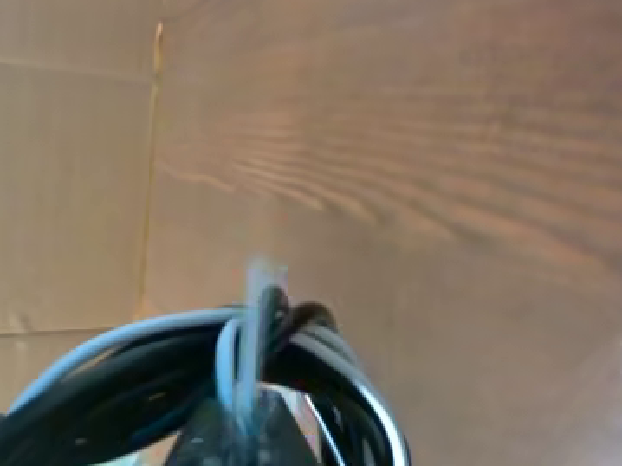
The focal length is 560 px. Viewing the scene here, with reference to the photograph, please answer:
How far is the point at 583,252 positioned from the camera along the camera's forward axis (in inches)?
11.44

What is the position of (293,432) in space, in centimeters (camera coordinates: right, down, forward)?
(-0.3, 2.9, 8.0)

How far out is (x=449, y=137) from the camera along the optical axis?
1.183 feet

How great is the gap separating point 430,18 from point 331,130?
117mm

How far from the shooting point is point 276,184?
526mm

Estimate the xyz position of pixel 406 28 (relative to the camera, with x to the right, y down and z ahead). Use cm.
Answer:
(6.2, -13.7, 39.3)

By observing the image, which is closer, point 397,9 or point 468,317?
point 468,317

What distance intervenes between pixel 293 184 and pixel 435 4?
0.191m

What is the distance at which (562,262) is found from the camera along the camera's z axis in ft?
0.982

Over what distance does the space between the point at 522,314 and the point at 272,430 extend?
0.862 ft

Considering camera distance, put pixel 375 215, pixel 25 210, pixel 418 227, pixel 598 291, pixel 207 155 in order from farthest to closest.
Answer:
pixel 25 210, pixel 207 155, pixel 375 215, pixel 418 227, pixel 598 291

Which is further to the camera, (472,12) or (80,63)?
(80,63)

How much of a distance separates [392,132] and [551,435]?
0.209m

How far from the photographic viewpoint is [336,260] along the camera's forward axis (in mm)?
448

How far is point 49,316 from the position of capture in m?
0.786

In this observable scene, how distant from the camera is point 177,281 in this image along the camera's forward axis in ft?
2.386

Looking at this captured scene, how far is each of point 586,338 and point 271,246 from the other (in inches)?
11.80

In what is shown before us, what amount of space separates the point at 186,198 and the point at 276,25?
265mm

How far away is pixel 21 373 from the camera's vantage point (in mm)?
783

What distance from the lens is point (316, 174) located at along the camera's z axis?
1.554 ft

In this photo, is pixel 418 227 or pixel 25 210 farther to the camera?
pixel 25 210

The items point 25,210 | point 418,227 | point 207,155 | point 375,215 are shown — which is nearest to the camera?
point 418,227

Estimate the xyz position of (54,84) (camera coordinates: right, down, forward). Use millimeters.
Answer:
(-352, -206, 734)
